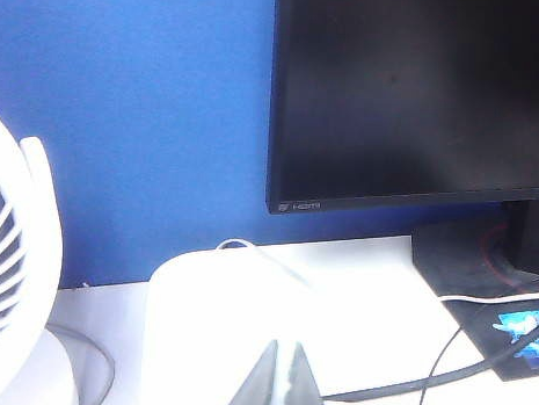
**Question:** how far in front of the tool tip is the fan, along the approach
Answer in centimeters.
**Answer:** Approx. 16.0 cm.

**Question:** side-to-side offset of the fan from fingertips
Answer in centimeters.
**Answer:** Left 17.0 cm.

